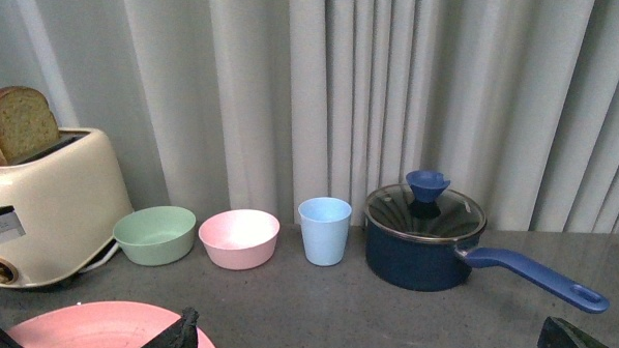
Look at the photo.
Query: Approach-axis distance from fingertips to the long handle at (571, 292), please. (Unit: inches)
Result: 10.0
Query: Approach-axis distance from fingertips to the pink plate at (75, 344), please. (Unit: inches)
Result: 9.0
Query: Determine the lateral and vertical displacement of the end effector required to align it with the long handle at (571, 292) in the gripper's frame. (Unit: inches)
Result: right 9.2, then down 7.4
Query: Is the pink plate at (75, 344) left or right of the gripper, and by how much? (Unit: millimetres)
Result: left 270
